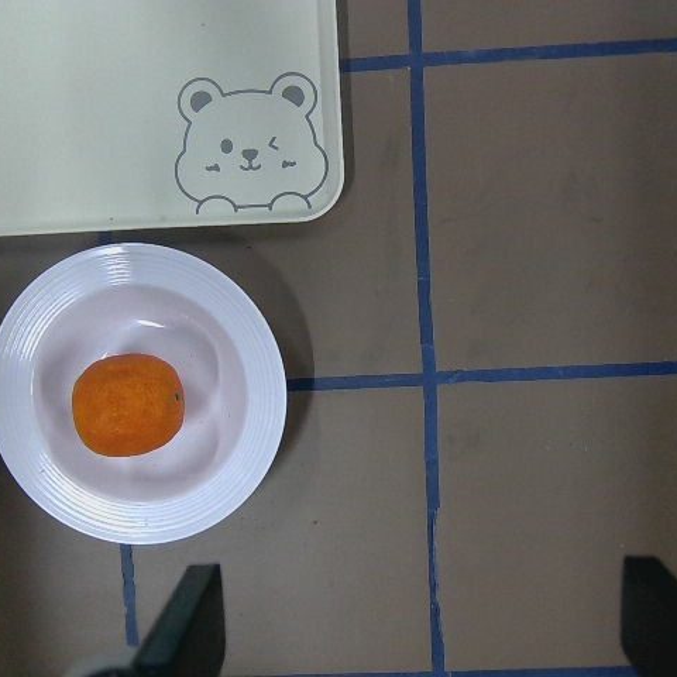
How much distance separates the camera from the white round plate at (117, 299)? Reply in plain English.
Somewhere near 48.3 cm.

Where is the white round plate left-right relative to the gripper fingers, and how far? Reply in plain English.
That's 20.0 cm left.

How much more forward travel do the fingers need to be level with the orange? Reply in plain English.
The orange is 28.1 cm ahead.

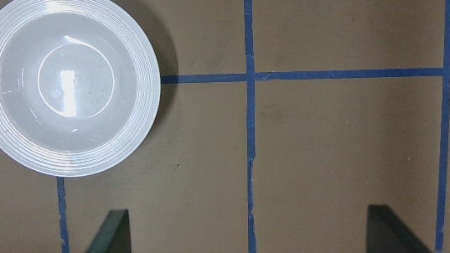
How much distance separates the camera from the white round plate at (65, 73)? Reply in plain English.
Somewhere near 47.6 cm.

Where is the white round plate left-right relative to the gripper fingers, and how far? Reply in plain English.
That's 19.9 cm left.

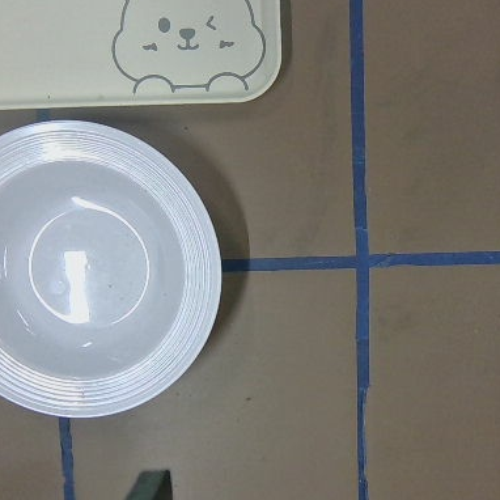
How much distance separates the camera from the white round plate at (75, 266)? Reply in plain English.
Somewhere near 47.6 cm.

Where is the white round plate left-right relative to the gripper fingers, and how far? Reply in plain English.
That's 19.7 cm left.

